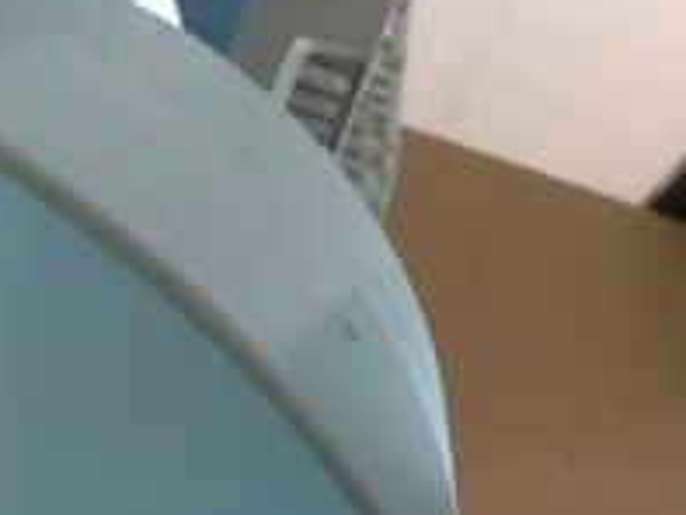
### which is deeper pixel (203, 450) or pixel (489, 120)
pixel (489, 120)

### Is pixel (430, 71) more than 0.86 metres from where the picture was taken?
yep

### Is pixel (579, 307) at less than 0.6 metres from the camera?
nope

### Where along the depth axis is pixel (248, 60), counting from the camera?
~0.610 metres

### For this image, determine the depth of pixel (499, 325).
~1.205 metres

### How far into the scene is pixel (485, 130), counting from the camera?
~1.183 metres

### I want to know how far pixel (203, 450) is from pixel (430, 71).
~0.963 metres

